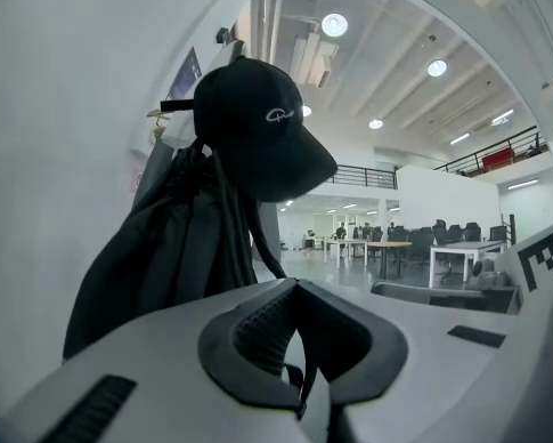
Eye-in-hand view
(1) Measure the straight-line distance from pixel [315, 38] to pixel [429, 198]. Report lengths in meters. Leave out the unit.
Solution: 6.11
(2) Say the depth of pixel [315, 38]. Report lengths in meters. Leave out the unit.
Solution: 2.43
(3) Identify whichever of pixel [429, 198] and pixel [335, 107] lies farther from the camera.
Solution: pixel [335, 107]
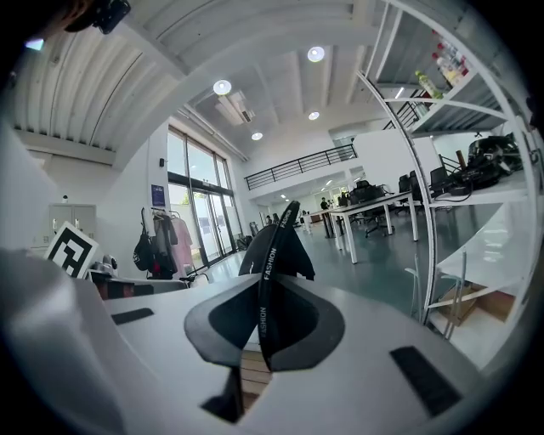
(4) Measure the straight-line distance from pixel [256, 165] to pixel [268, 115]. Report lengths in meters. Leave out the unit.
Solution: 2.71
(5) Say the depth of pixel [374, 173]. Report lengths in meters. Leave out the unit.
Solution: 4.56
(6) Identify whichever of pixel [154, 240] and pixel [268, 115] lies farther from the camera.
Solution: pixel [268, 115]
